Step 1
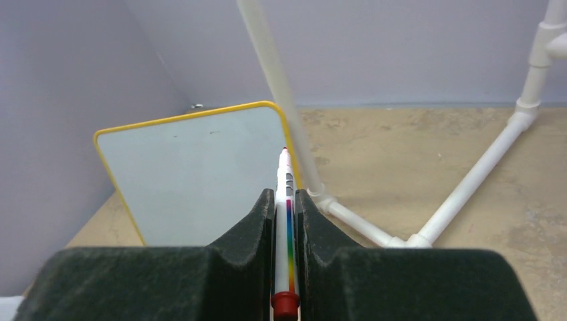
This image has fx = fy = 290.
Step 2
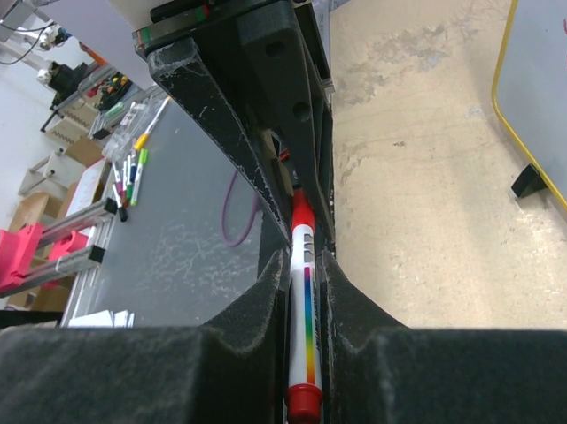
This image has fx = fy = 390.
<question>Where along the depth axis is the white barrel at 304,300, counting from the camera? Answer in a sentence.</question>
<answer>Measured from the camera, the white barrel at 304,300 is 126 mm away.</answer>
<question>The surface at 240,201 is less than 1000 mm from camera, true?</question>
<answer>Yes</answer>
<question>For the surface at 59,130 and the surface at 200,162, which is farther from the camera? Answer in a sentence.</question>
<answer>Of the two, the surface at 59,130 and the surface at 200,162, the farther is the surface at 59,130.</answer>
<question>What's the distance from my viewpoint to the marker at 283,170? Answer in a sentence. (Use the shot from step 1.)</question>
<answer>The camera sees the marker at 283,170 at a depth of 181 mm.</answer>
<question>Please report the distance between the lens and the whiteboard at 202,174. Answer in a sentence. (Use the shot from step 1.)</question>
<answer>The photo places the whiteboard at 202,174 at a depth of 438 mm.</answer>
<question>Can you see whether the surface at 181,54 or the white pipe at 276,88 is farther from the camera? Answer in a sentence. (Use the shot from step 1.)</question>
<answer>Of the pair the surface at 181,54 and the white pipe at 276,88, the one farther out is the surface at 181,54.</answer>
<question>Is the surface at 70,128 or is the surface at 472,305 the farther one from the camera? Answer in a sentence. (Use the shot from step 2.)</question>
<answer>Depth comparison of the surface at 70,128 and the surface at 472,305: the farther is the surface at 70,128.</answer>
